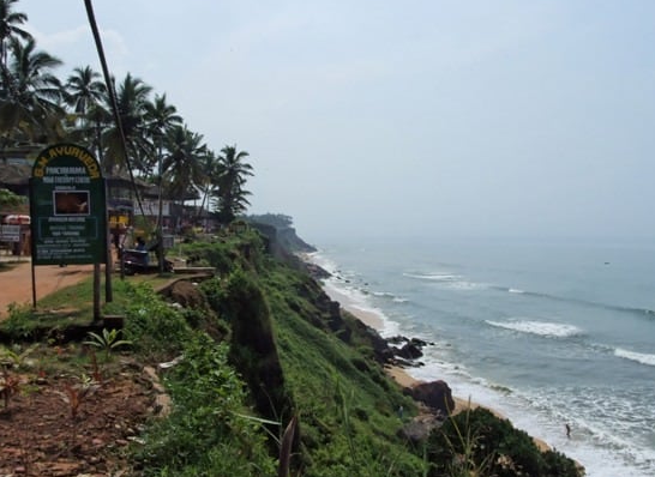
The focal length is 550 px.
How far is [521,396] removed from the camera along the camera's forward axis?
1058 inches

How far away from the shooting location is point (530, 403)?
2572cm

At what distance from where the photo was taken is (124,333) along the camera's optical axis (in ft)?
24.6

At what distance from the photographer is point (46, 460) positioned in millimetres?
3877

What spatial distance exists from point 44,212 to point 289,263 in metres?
63.3

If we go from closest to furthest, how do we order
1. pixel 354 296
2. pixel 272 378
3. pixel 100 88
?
1. pixel 272 378
2. pixel 100 88
3. pixel 354 296

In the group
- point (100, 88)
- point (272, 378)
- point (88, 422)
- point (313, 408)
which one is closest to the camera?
point (88, 422)

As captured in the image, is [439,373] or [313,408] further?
[439,373]

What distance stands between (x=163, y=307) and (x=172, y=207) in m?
35.5

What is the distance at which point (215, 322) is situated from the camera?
1168 centimetres

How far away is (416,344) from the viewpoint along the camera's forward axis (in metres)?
36.8

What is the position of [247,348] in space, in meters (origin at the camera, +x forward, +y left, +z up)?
(11.26, 1.65, -2.27)

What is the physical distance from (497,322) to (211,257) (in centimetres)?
2883

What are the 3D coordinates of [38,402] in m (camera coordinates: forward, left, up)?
(5.02, 2.70, -1.53)

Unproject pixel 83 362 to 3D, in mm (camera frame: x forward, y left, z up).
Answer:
(6449, 2925, -1488)

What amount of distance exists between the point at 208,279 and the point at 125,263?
2.75m

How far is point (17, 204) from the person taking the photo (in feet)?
62.0

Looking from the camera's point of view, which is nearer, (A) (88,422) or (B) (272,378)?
(A) (88,422)

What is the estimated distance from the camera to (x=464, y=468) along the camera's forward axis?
257 cm

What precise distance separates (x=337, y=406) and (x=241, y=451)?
1.53m

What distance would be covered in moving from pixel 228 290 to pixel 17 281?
5.84 meters

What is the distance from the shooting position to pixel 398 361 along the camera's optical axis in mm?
32610

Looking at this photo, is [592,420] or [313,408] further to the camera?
[592,420]
